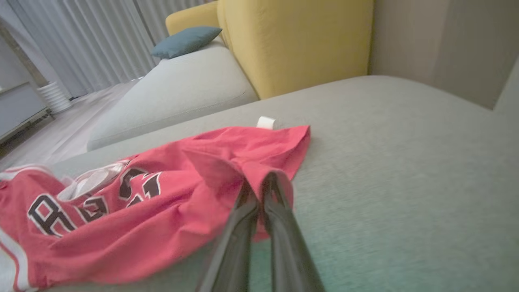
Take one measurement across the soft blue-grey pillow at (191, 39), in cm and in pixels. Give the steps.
Physical span ≈ 55.7 cm
Opposite edges: (154, 56), (218, 27)
Span in pixels = √((218 − 154)² + (56 − 27)²) = 70 px
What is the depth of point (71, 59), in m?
3.000
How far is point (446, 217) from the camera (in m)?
0.158
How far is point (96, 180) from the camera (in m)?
0.221
